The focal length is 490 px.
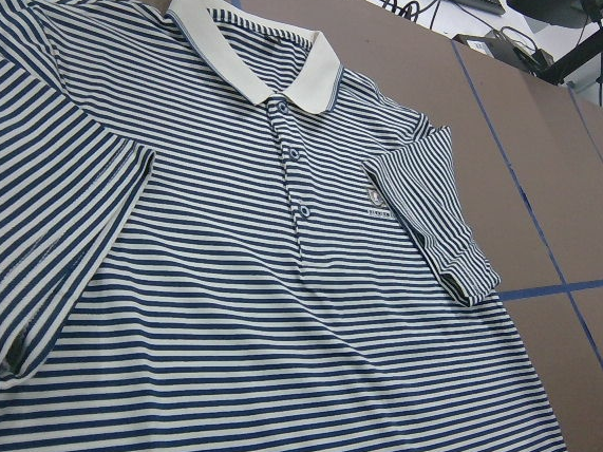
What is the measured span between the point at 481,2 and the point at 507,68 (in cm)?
47.1

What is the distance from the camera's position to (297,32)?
48.2 centimetres

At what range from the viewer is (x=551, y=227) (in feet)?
2.12

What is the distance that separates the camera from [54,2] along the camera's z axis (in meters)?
0.33

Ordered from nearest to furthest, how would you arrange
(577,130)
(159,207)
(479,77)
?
1. (159,207)
2. (479,77)
3. (577,130)

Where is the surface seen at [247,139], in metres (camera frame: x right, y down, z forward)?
(-0.042, -0.067, 0.382)

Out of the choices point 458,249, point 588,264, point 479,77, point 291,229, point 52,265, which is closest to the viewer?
point 52,265

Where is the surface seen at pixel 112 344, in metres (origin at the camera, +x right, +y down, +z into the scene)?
(-0.098, 0.062, 0.255)

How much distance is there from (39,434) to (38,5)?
258 mm

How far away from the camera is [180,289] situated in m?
0.29

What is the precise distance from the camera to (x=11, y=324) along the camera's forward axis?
0.713ft

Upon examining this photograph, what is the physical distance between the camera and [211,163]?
35.0cm

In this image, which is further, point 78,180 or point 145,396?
point 78,180

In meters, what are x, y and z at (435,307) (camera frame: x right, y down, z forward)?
(0.116, 0.071, 0.426)

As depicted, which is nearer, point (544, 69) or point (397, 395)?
point (397, 395)

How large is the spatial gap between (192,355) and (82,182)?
0.12m

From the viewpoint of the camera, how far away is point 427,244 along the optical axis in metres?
0.46

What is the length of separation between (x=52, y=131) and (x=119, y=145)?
3.9cm

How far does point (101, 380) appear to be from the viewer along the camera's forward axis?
0.807 feet

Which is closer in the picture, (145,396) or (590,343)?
(145,396)

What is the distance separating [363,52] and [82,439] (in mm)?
479

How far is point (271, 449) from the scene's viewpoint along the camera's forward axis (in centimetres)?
28.2

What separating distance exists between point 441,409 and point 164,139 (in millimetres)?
285
